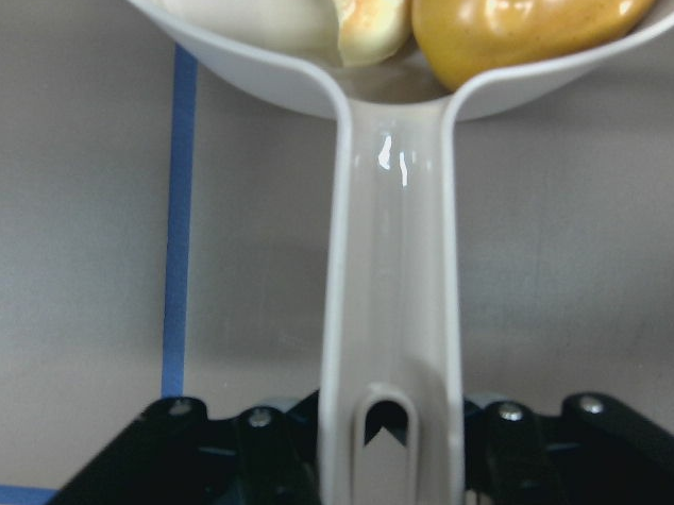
point column 377, row 360 camera range (millimeters):
136
range to point column 150, row 283 (millimeters):
217
viewer distance to point column 652, row 64 (millimeters):
207
point column 625, row 158 depth (from camera) (millimeters):
210
point column 168, row 161 range from camera (millimeters):
213
shallower of point column 426, row 441 and point column 231, row 293:
point column 426, row 441
